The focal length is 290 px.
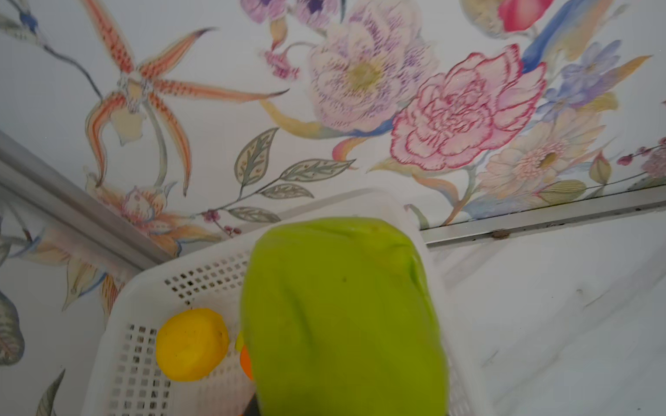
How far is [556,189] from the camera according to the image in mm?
387

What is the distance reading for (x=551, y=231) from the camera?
0.364 meters

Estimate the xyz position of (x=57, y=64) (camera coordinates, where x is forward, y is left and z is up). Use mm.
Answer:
(246, 223, 110)

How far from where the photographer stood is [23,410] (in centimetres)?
28.9

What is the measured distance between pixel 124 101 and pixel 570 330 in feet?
1.618

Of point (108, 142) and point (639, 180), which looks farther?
point (639, 180)

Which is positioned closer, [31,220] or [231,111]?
[231,111]

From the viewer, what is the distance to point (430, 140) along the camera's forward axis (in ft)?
1.053

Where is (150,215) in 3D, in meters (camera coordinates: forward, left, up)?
(0.388, 0.237, -0.009)

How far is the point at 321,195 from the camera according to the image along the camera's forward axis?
0.376m

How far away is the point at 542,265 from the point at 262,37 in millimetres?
382

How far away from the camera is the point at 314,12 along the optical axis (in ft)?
0.744

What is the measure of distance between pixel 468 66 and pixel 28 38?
14.07 inches

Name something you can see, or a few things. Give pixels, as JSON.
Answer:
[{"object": "green fruit", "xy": [345, 344]}]

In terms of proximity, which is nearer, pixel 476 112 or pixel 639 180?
pixel 476 112

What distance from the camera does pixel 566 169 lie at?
1.188ft

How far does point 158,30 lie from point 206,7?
1.70 inches

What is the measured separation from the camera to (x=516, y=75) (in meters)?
0.271
